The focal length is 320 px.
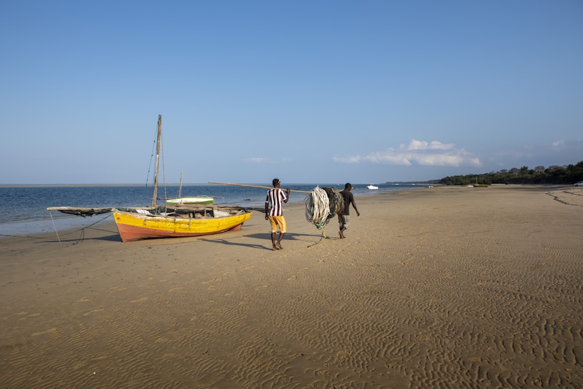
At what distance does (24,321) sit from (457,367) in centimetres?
577

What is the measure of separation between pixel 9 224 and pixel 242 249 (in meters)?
16.4

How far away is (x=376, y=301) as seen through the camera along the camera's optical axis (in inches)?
200

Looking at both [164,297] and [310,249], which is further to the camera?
[310,249]

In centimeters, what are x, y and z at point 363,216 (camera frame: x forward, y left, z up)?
(1775, -394, -121)

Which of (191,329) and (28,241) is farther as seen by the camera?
(28,241)

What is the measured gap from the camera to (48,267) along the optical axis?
7977 mm

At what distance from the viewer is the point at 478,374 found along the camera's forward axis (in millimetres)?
3170

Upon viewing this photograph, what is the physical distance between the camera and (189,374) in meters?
3.35

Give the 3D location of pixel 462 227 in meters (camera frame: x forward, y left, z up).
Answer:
(12.01, -6.32, -1.23)

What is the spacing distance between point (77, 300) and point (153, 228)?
6.28 m

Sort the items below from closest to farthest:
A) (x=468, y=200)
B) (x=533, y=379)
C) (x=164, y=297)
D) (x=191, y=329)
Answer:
(x=533, y=379)
(x=191, y=329)
(x=164, y=297)
(x=468, y=200)

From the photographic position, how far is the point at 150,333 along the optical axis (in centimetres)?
425

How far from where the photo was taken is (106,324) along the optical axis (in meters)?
4.56

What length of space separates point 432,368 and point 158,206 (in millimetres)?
13606

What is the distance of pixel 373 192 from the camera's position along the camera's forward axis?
203 feet

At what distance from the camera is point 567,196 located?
2619 cm

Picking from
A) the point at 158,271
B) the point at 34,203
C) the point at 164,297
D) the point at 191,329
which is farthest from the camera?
the point at 34,203

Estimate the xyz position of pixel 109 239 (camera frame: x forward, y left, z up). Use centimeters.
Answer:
(1287, 721, -178)

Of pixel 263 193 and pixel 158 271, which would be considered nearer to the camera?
pixel 158 271

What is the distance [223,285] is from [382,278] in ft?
9.94

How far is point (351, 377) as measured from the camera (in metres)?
3.19

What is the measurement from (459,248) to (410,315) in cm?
476
